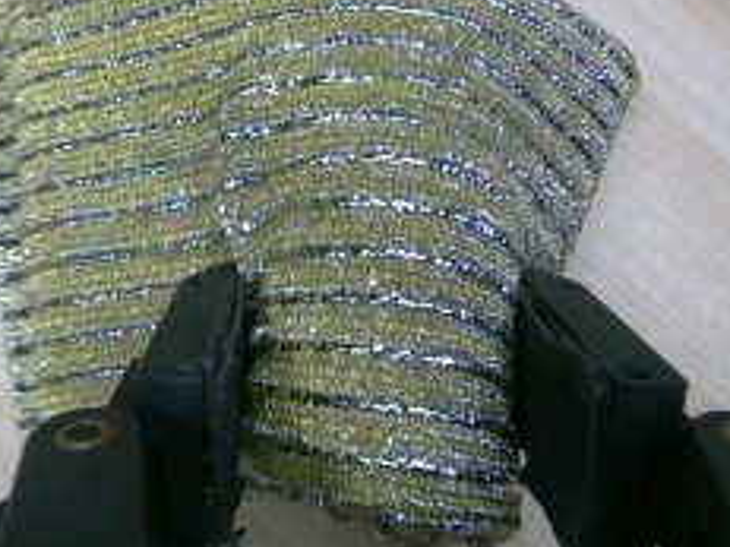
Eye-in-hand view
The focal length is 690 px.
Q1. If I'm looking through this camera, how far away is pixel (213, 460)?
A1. Approximately 7 centimeters.

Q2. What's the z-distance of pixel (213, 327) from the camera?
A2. Approximately 8 centimeters.

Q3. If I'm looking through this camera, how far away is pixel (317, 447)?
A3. Approximately 8 centimeters.

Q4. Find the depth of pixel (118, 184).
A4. Approximately 10 centimeters.

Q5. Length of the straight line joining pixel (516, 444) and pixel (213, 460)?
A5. Approximately 4 centimeters.

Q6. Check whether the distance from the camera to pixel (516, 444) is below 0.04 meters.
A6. No.

